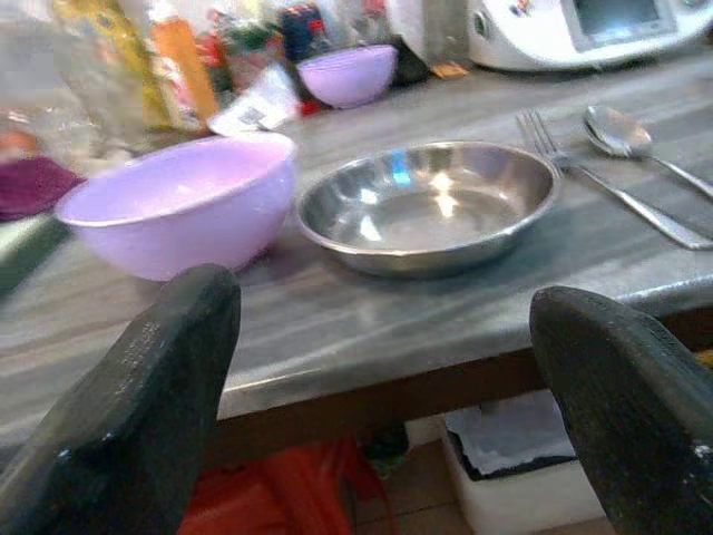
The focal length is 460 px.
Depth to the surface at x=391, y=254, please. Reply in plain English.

From where the picture was taken, the surface at x=391, y=254 is about 22.0 centimeters away.

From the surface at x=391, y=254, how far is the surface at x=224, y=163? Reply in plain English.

A straight line from the surface at x=391, y=254 to the surface at x=224, y=163 would be 17.8 centimeters long.

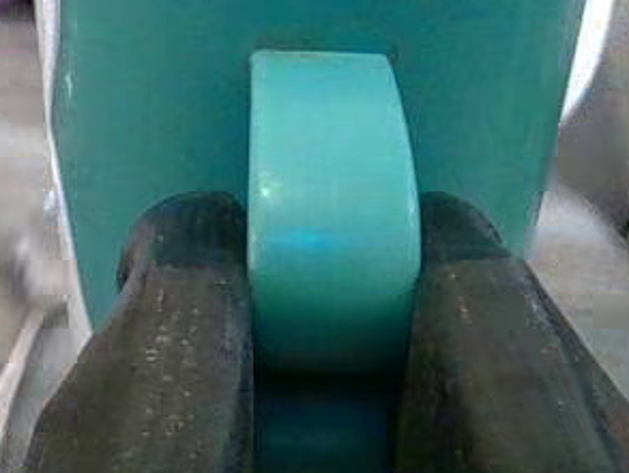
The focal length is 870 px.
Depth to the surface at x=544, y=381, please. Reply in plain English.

From where the picture was taken, the surface at x=544, y=381 is about 6.7 centimeters away.

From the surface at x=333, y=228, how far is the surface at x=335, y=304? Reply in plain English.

A straight line from the surface at x=333, y=228 to the surface at x=335, y=304 would be 0.6 centimeters long.

